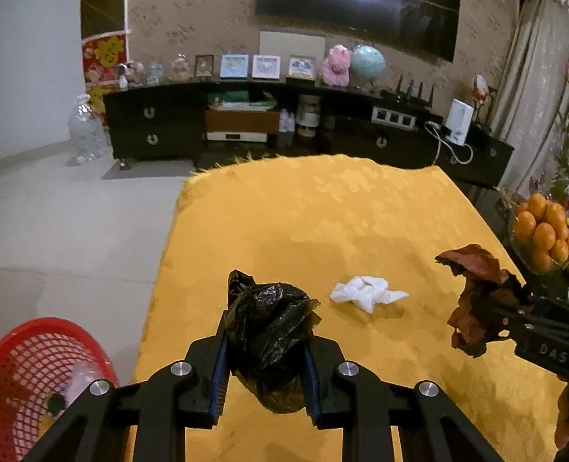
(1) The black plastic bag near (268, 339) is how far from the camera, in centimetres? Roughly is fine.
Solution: 9 cm
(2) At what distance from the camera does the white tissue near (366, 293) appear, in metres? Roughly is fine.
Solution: 0.25 m
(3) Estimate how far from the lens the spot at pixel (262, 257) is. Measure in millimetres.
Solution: 301 mm
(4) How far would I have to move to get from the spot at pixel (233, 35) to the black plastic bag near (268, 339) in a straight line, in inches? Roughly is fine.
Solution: 64 in
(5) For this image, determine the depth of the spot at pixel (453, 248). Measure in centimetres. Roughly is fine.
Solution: 36 cm
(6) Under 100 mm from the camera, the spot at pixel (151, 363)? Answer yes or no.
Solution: No
